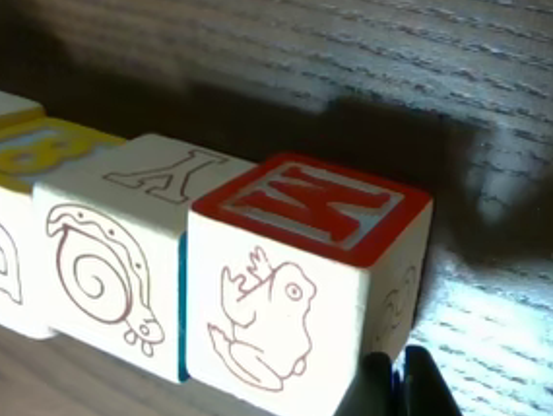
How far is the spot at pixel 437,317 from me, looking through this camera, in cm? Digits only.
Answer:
11.4
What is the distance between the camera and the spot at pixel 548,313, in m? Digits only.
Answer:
0.102
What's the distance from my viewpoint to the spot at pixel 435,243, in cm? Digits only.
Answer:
10.9
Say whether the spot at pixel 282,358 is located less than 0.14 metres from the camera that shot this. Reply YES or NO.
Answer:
YES
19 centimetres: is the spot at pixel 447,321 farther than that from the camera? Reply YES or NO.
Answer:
NO
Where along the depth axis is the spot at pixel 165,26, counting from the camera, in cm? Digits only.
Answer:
12.2
